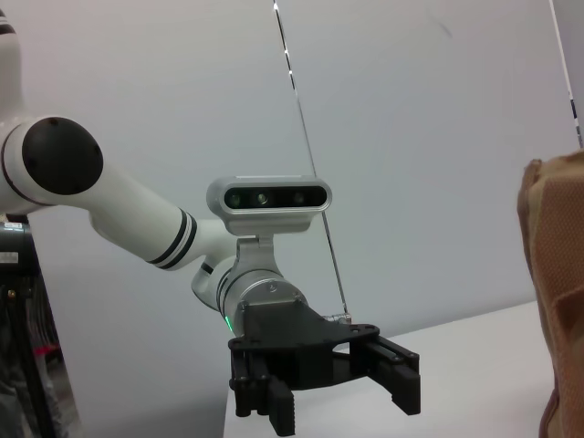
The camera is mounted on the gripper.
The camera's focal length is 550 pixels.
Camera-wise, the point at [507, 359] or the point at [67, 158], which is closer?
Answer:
point at [67, 158]
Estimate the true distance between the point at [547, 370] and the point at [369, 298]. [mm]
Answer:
276
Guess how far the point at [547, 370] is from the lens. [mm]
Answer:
616
